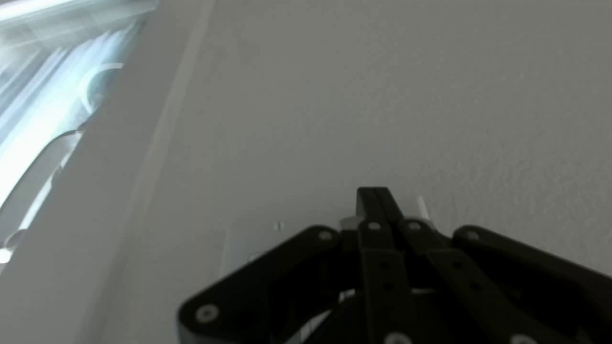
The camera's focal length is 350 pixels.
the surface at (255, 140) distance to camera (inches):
10.3
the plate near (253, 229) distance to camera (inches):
8.0
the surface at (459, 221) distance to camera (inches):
7.1
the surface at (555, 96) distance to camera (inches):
8.7
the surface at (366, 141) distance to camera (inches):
9.2
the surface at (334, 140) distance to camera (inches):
9.5
